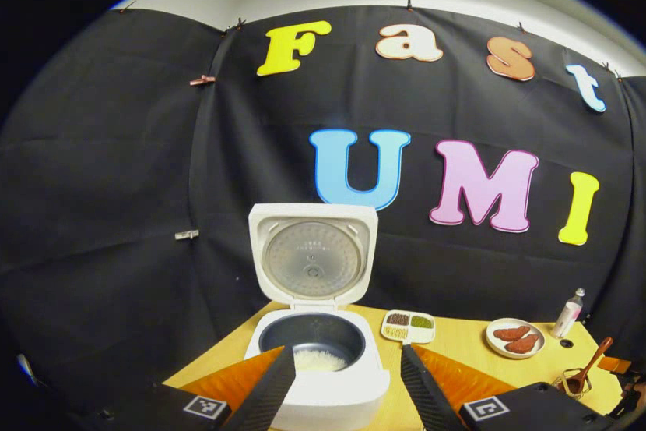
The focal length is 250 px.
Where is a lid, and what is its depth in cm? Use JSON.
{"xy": [310, 238], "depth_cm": 46.5}
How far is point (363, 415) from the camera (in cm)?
26.8
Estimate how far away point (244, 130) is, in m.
0.79
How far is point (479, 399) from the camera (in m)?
0.07
